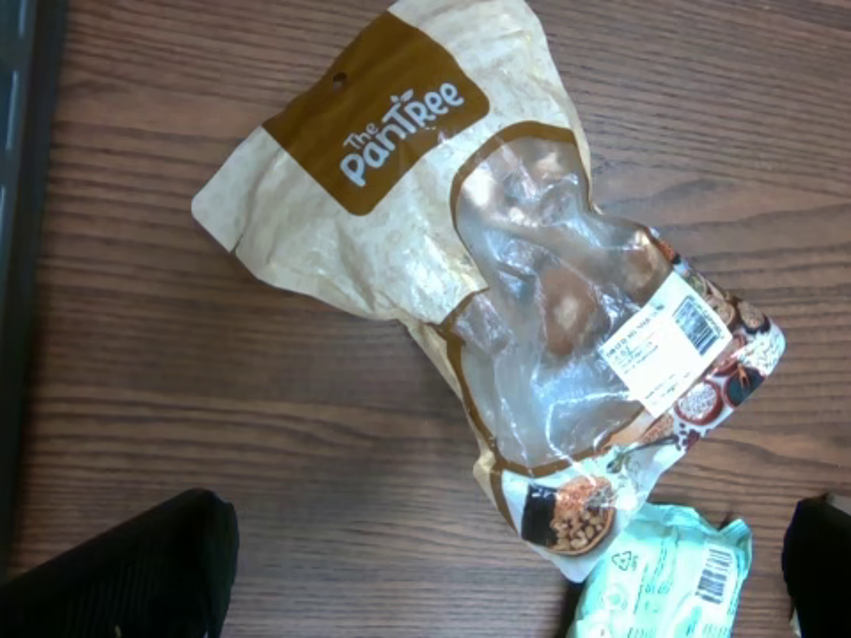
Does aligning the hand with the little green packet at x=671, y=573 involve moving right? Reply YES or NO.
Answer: YES
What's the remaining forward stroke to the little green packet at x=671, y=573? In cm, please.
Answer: 11.1 cm
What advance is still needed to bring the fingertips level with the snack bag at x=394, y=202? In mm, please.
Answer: 126 mm
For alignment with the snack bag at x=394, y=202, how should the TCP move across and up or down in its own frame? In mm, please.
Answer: Left: 38 mm; up: 21 mm
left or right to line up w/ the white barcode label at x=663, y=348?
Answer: Right
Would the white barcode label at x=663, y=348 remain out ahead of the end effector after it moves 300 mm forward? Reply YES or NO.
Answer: NO
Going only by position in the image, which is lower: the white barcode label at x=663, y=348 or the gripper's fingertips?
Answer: The gripper's fingertips
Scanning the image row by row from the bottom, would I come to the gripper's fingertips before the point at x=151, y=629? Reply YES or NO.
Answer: NO
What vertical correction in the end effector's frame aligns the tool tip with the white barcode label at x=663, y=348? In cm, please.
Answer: Down: 4.0 cm
